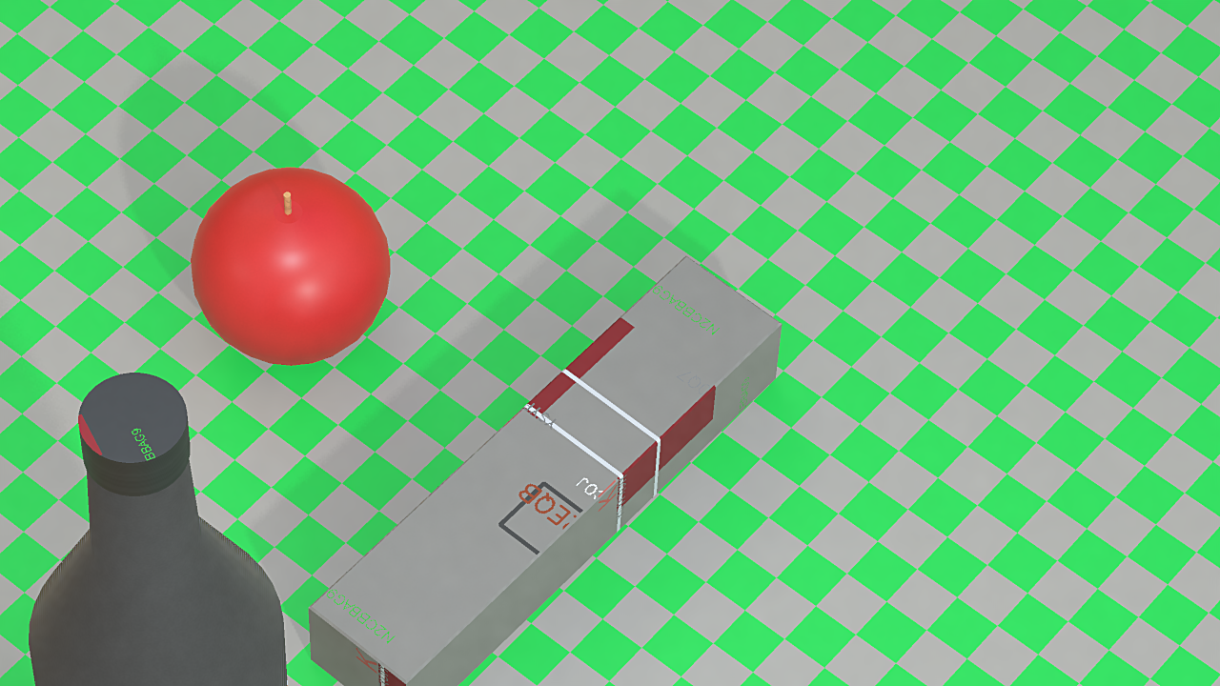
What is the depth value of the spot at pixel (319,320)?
The spot at pixel (319,320) lies at roughly 1.5 m from the camera.

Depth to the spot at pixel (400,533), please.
The spot at pixel (400,533) lies at roughly 1.4 m from the camera.

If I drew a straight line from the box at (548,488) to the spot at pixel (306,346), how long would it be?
The 3D distance between the box at (548,488) and the spot at pixel (306,346) comes to 0.1 m.

